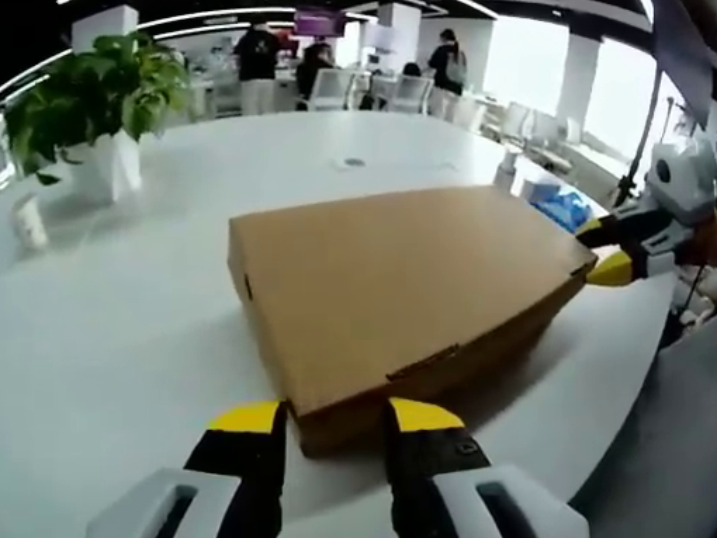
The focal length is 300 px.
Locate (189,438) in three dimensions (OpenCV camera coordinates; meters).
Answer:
(-0.115, 0.118, 0.156)

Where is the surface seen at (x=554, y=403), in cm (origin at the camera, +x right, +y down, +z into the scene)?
(17.9, 12.0, 20.5)

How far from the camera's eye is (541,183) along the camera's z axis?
46.6cm

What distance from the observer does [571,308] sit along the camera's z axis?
1.001 ft

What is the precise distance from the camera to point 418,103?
301.8 cm

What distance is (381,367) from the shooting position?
0.387 ft

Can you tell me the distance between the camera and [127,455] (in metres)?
0.130

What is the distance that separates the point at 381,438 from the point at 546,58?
593.6 centimetres

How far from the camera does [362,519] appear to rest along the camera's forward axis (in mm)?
136

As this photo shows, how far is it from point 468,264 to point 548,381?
0.161 m

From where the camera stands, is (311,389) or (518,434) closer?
(311,389)

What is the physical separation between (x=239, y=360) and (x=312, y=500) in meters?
0.122

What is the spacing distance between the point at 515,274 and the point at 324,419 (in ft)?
0.489

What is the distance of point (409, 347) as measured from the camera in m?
0.127

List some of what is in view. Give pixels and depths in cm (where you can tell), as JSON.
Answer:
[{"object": "round white table", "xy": [89, 343], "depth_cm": 18.8}, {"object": "potted plant", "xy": [96, 110]}, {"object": "closed brown cardboard shoe box", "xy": [398, 287], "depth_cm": 15.6}, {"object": "white cup", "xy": [28, 224]}]

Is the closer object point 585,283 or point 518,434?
point 518,434

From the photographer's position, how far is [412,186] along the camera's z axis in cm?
50.7

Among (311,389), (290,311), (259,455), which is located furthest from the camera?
(290,311)
